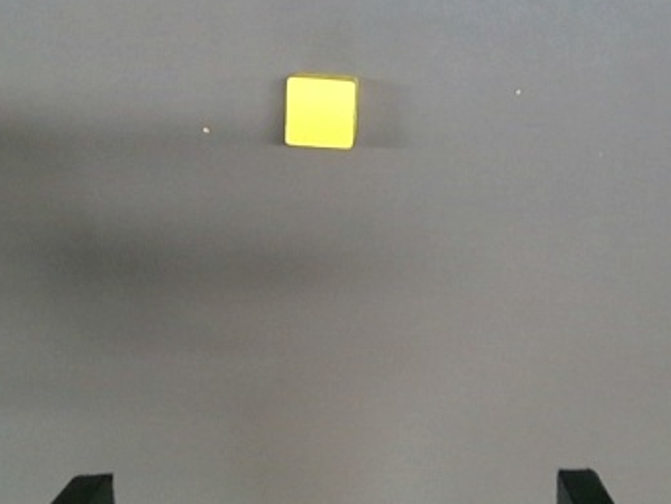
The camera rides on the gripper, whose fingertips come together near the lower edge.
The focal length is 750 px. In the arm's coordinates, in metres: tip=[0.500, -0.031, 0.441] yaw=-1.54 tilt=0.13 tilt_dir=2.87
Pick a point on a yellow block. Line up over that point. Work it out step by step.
Yellow block: pixel (319, 101)
Going straight down, the gripper lands at: (388, 156)
Gap right in the image ≈ -0.049 m
Gap up in the image ≈ 0.048 m
Image right, in the arm's axes = (cos(yaw), sin(yaw)) = (cos(-1.54), sin(-1.54)) = (0.031, -1.000)
Image up, in the arm's axes = (-sin(yaw), cos(yaw)) = (1.000, 0.031)
Move = gap right · image right + gap up · image up = -0.049 · (0.031, -1.000) + 0.048 · (1.000, 0.031) = (0.046, 0.050) m
New position = tip + move = (0.500, -0.031) + (0.046, 0.050) = (0.546, 0.019) m
Length of the move = √(0.046² + 0.050²) = 0.068 m
Lined up before moving (within 0.02 m)? 0.068 ≥ 0.02, so no
